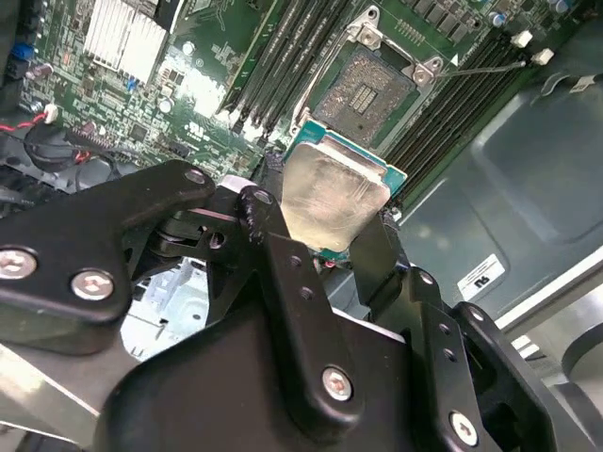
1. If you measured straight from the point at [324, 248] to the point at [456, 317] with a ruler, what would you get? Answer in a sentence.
As the crow flies, the point at [324, 248] to the point at [456, 317] is 6.5 cm.
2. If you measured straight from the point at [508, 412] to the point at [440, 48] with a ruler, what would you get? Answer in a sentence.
As the crow flies, the point at [508, 412] to the point at [440, 48] is 23.3 cm.
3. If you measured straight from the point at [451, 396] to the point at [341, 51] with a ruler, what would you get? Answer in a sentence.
As the crow flies, the point at [451, 396] to the point at [341, 51] is 23.4 cm.
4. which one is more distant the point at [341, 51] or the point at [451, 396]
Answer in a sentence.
Checking the point at [341, 51] against the point at [451, 396], the farther from the camera turns out to be the point at [341, 51].
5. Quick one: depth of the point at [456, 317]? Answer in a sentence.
The range from the camera to the point at [456, 317] is 11.1 cm.
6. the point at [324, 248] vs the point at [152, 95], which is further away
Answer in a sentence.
Of the point at [324, 248] and the point at [152, 95], the more remote from the camera is the point at [152, 95].
